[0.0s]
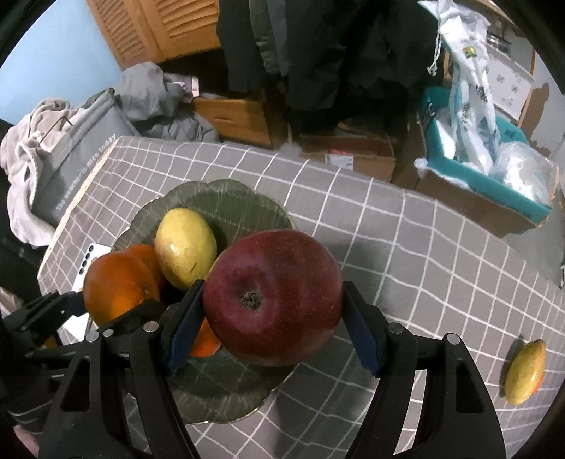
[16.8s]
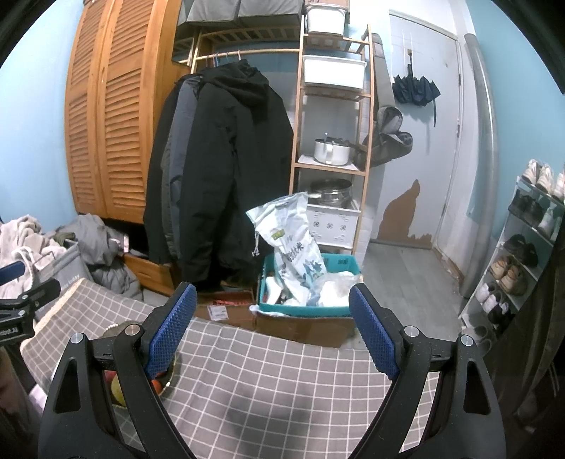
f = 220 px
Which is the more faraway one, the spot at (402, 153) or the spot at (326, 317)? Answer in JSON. {"result": "spot at (402, 153)"}
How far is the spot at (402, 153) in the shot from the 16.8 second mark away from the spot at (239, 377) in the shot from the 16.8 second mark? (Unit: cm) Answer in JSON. {"result_cm": 90.9}
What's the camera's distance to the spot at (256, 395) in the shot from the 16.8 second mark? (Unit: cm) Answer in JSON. {"result_cm": 34.5}
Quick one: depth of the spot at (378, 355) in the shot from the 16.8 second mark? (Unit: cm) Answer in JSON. {"result_cm": 6.9}
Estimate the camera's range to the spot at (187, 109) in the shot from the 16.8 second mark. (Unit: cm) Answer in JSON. {"result_cm": 60.1}
